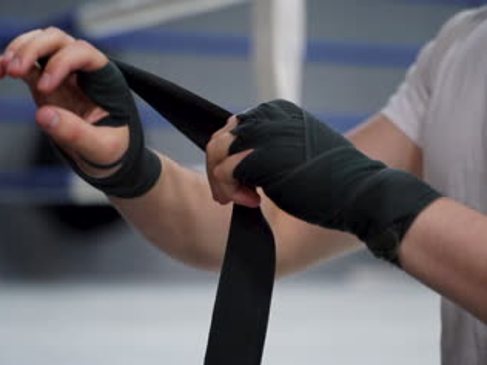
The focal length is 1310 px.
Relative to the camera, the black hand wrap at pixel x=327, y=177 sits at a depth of 1111 mm.
